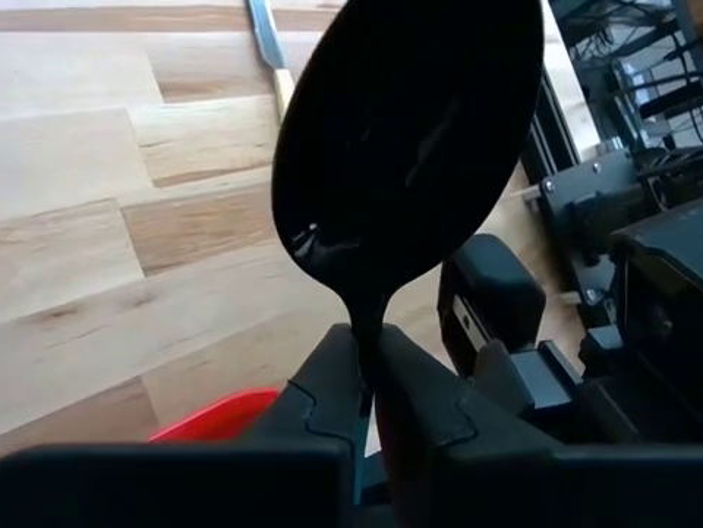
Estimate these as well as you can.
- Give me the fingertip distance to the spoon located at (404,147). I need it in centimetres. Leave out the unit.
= 4.6
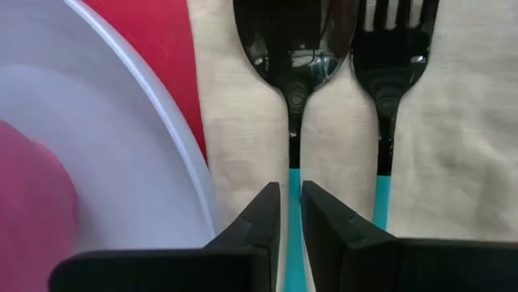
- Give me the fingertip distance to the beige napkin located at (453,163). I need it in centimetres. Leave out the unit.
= 6.1
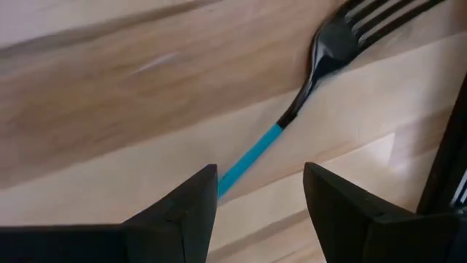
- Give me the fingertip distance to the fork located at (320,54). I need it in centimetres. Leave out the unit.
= 5.9
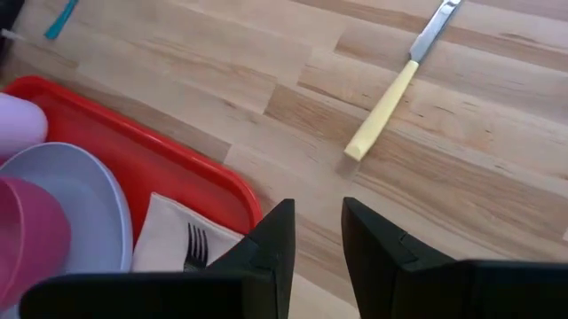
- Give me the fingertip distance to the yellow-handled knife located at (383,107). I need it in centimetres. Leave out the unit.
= 19.6
